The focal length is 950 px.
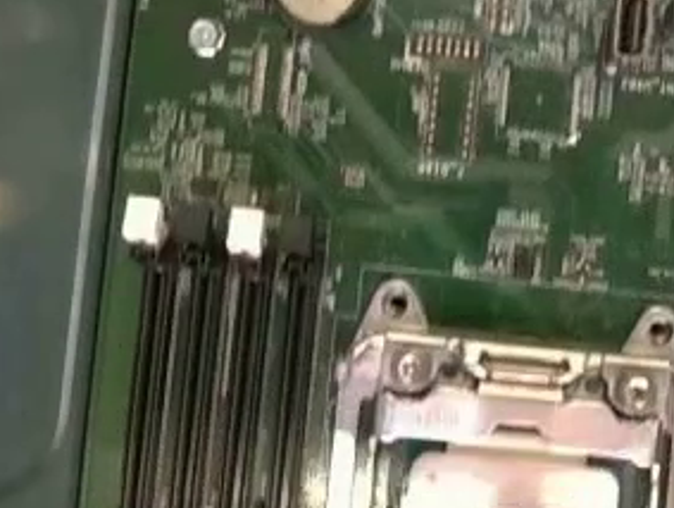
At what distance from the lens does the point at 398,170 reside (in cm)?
20.0

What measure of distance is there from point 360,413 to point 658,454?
6.2 centimetres

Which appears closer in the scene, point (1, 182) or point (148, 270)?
point (1, 182)

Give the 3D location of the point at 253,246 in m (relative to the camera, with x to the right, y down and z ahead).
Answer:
(-0.016, -0.002, 0.187)

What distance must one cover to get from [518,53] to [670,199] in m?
0.04

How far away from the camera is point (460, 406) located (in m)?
0.19

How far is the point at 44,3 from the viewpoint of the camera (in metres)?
0.18

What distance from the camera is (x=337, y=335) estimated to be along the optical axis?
202 millimetres

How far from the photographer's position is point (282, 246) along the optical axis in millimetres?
188

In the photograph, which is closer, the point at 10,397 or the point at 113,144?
the point at 10,397

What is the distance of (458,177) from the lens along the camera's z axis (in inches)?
7.82

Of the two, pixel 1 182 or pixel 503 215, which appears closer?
pixel 1 182

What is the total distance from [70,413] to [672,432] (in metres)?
0.12

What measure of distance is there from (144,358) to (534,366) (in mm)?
81

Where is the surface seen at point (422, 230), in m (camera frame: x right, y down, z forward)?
(0.018, -0.005, 0.200)

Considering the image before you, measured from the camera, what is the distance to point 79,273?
20.4cm

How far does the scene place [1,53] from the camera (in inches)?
6.45

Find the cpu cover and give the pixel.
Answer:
(513, 378)
